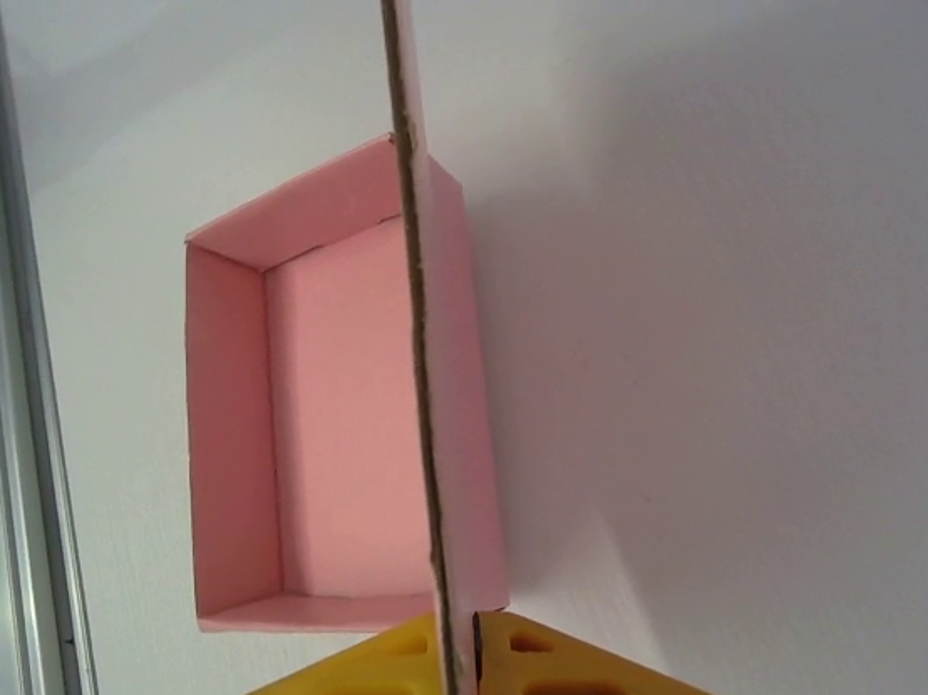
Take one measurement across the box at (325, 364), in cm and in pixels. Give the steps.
Real size ≈ 14.6 cm
Edges: (304, 176), (355, 630)
Size in pixels = √((355 − 304)² + (630 − 176)²) = 457 px
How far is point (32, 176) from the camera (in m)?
0.397
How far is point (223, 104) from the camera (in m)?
0.324
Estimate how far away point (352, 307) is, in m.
0.242
